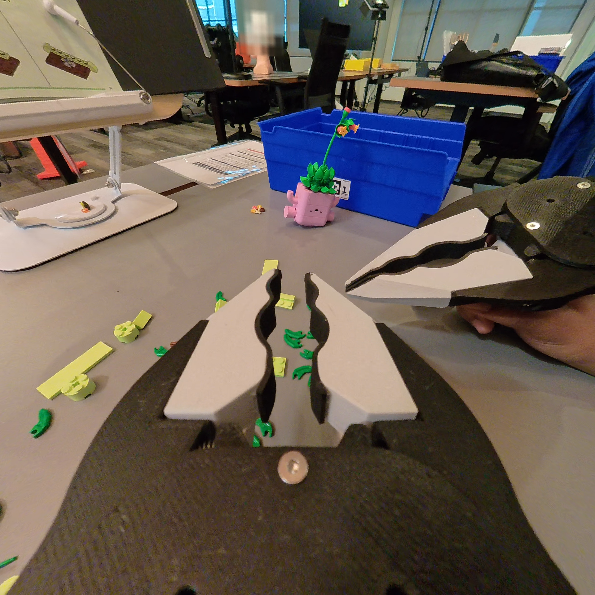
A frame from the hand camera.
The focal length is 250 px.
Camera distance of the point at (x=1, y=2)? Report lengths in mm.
214mm
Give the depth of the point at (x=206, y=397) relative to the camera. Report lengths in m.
0.068m
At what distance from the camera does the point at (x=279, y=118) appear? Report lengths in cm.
42.5cm
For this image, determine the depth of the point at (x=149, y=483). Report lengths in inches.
1.9in
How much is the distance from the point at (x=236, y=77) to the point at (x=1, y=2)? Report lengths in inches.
83.0in
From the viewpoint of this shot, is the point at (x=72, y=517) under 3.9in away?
yes
